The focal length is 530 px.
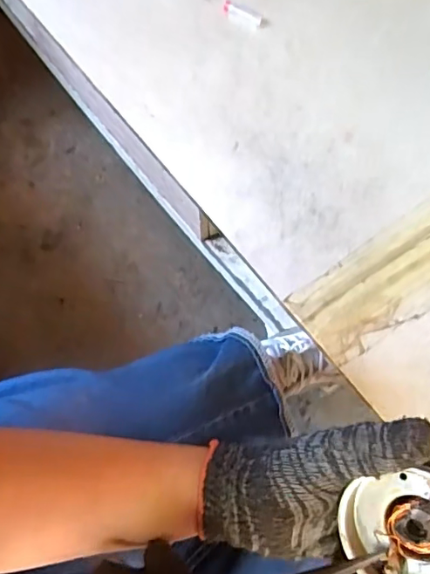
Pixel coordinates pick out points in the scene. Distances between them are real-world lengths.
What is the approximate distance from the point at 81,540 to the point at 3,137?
99.4 centimetres

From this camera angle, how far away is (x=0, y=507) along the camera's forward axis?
0.966ft

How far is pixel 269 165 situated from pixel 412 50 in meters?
0.256

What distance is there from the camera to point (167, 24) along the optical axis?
63.0 cm

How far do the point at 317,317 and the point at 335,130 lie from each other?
215 millimetres

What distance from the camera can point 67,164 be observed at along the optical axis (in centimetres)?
110.3

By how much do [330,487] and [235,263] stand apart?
65.5 centimetres

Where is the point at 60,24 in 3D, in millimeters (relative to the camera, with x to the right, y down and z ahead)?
(-170, -292, 621)

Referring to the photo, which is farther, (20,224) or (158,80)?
(20,224)

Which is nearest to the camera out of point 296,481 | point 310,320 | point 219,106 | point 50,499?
point 296,481

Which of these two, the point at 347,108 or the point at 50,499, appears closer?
the point at 50,499

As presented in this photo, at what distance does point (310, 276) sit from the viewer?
485 millimetres

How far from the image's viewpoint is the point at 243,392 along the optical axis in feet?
1.164

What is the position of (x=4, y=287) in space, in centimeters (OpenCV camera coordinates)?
(-37.0, 0.3, 97.8)

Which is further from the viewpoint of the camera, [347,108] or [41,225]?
[41,225]

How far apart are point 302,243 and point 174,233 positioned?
0.543 meters

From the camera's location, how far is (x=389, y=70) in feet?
1.982

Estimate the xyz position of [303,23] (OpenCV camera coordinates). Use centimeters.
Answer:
(10.8, -31.4, 63.6)

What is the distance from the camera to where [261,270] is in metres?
0.492

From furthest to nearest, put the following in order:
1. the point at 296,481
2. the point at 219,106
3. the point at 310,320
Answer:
the point at 219,106 → the point at 310,320 → the point at 296,481

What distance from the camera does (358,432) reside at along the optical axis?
9.76 inches

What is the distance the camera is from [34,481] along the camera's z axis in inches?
11.67

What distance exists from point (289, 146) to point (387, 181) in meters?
0.109
